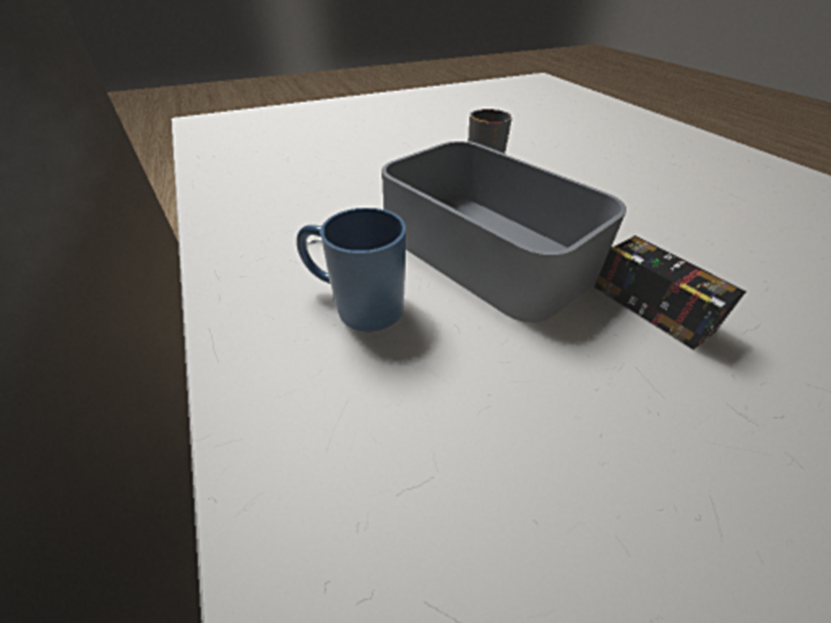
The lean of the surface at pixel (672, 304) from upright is 0 deg.
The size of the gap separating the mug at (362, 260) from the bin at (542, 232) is 5.6 cm.
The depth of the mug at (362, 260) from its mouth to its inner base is 8.5 cm.
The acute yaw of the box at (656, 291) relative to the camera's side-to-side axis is 55 deg.
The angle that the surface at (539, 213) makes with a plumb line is 0 deg.
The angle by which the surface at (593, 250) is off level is 90 deg.
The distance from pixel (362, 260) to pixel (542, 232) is 26.7 cm.
